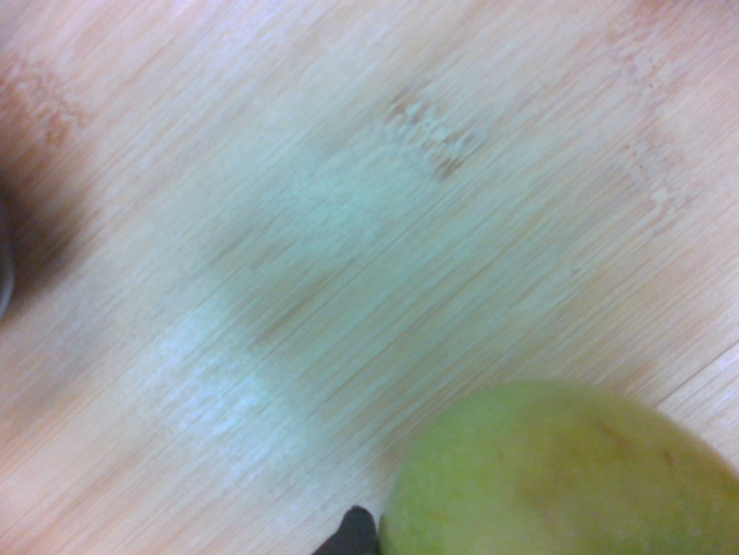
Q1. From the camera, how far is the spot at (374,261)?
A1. roughly 16.8 centimetres

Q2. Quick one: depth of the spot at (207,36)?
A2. roughly 16.3 centimetres

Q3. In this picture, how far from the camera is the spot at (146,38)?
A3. roughly 16.3 centimetres

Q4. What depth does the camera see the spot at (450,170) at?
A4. roughly 16.4 centimetres

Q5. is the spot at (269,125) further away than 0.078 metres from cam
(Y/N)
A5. Y

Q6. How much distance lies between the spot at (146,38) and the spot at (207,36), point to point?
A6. roughly 1.4 centimetres

